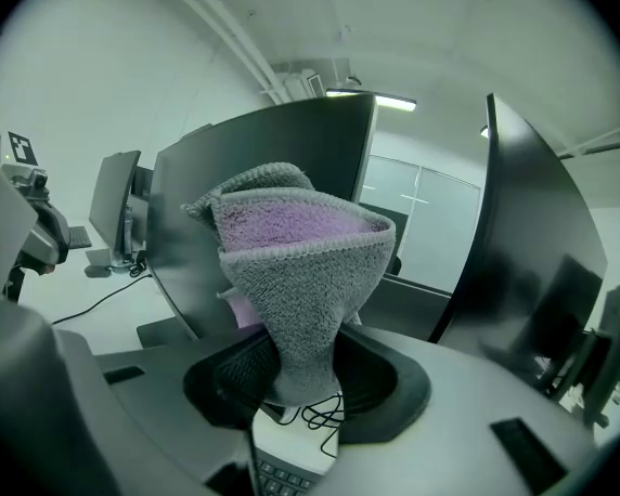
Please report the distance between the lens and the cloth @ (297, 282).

Along the camera's viewing axis, the cloth @ (297, 282) is 0.07 m out.

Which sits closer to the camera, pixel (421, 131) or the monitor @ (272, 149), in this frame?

For pixel (421, 131) versus the monitor @ (272, 149), closer to the camera is the monitor @ (272, 149).

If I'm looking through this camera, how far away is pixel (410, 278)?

Measured from the camera, pixel (410, 278) is 2.47 m away.

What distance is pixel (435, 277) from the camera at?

From the lens, pixel (435, 277) is about 2.35 m away.

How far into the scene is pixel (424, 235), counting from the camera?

Pixel (424, 235) has a depth from the camera of 2.34 m.

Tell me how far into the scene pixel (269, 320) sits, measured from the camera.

The z-distance from the camera to pixel (269, 320) is 0.08 m.

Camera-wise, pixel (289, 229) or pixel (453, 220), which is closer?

Between pixel (289, 229) and pixel (453, 220), the one that comes first in depth is pixel (289, 229).

